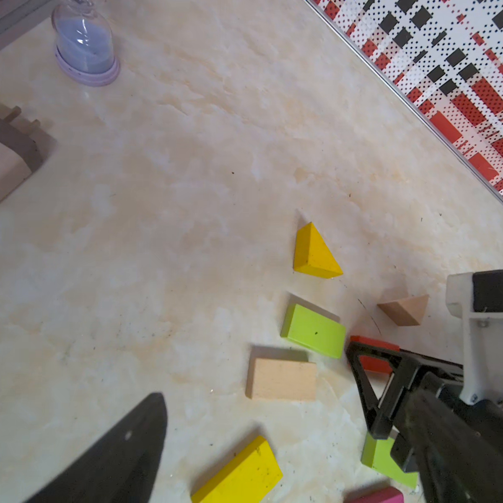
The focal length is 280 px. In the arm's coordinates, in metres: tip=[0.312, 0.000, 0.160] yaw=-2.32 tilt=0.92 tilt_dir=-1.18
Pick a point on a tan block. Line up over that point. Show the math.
Tan block: pixel (282, 379)
Where the gripper would land: (195, 378)
Gap right in the image ≈ 0.068 m
Gap up in the image ≈ -0.002 m
Image right, in the arm's axes = (cos(yaw), sin(yaw)) = (cos(-2.32), sin(-2.32)) = (-0.681, -0.732)
Image up, in the arm's axes = (-sin(yaw), cos(yaw)) = (0.732, -0.681)
Move = gap right × image right + gap up × image up = 0.068 × (-0.681, -0.732) + (-0.002) × (0.732, -0.681) = (-0.048, -0.048) m
Goal = tip + move = (0.312, 0.000) + (-0.048, -0.048) = (0.264, -0.048) m
Distance to move = √((-0.048)² + (-0.048)²) = 0.068 m
Lined up already (within 0.02 m)? 0.068 ≥ 0.02, so no
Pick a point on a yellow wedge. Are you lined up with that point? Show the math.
Yellow wedge: pixel (315, 255)
Where the gripper would land: (195, 378)
Gap right in the image ≈ 0.091 m
Gap up in the image ≈ 0.097 m
Image right, in the arm's axes = (cos(yaw), sin(yaw)) = (cos(-2.32), sin(-2.32)) = (-0.681, -0.732)
Image up, in the arm's axes = (-sin(yaw), cos(yaw)) = (0.732, -0.681)
Move = gap right × image right + gap up × image up = 0.091 × (-0.681, -0.732) + 0.097 × (0.732, -0.681) = (0.009, -0.133) m
Goal = tip + move = (0.312, 0.000) + (0.009, -0.133) = (0.321, -0.133) m
Distance to move = √(0.009² + (-0.133)²) = 0.133 m
Lined up (within 0.02 m)? 0.133 ≥ 0.02, so no
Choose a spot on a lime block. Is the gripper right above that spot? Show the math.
Lime block: pixel (313, 330)
Where the gripper would land: (195, 378)
Gap right in the image ≈ 0.098 m
Gap up in the image ≈ 0.036 m
Image right, in the arm's axes = (cos(yaw), sin(yaw)) = (cos(-2.32), sin(-2.32)) = (-0.681, -0.732)
Image up, in the arm's axes = (-sin(yaw), cos(yaw)) = (0.732, -0.681)
Move = gap right × image right + gap up × image up = 0.098 × (-0.681, -0.732) + 0.036 × (0.732, -0.681) = (-0.040, -0.096) m
Goal = tip + move = (0.312, 0.000) + (-0.040, -0.096) = (0.272, -0.096) m
Distance to move = √((-0.040)² + (-0.096)²) = 0.104 m
Lined up (within 0.02 m)? 0.104 ≥ 0.02, so no
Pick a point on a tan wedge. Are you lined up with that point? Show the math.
Tan wedge: pixel (405, 309)
Where the gripper would land: (195, 378)
Gap right in the image ≈ 0.204 m
Gap up in the image ≈ 0.058 m
Image right, in the arm's axes = (cos(yaw), sin(yaw)) = (cos(-2.32), sin(-2.32)) = (-0.681, -0.732)
Image up, in the arm's axes = (-sin(yaw), cos(yaw)) = (0.732, -0.681)
Move = gap right × image right + gap up × image up = 0.204 × (-0.681, -0.732) + 0.058 × (0.732, -0.681) = (-0.096, -0.189) m
Goal = tip + move = (0.312, 0.000) + (-0.096, -0.189) = (0.216, -0.189) m
Distance to move = √((-0.096)² + (-0.189)²) = 0.212 m
Lined up (within 0.02 m)? 0.212 ≥ 0.02, so no
